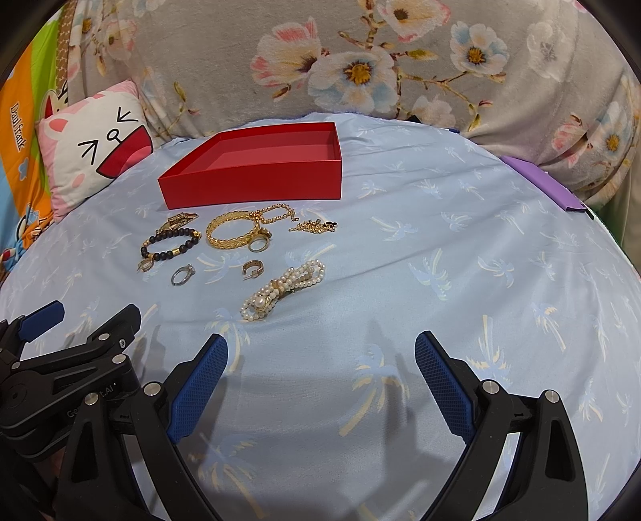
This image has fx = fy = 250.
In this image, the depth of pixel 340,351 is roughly 0.147 metres.
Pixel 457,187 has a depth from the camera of 0.324 metres.
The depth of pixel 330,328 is 0.160 metres.
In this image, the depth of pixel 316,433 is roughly 0.110 metres.
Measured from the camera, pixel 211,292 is 0.184 metres away.
